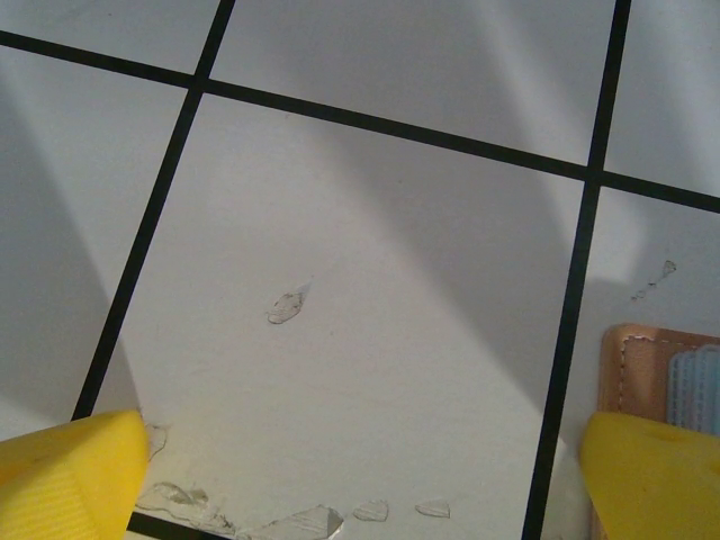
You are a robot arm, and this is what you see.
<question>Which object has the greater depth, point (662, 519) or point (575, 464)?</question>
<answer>point (575, 464)</answer>
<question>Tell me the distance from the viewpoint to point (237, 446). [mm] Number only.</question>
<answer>96</answer>
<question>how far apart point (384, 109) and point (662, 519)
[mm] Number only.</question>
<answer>98</answer>
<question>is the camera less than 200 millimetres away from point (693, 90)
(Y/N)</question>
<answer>Y.</answer>
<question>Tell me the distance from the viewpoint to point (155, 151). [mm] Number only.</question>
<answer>108</answer>
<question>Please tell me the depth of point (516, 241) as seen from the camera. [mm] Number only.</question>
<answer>103</answer>
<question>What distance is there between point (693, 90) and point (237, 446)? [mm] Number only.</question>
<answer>138</answer>
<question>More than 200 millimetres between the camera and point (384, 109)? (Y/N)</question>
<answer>N.</answer>
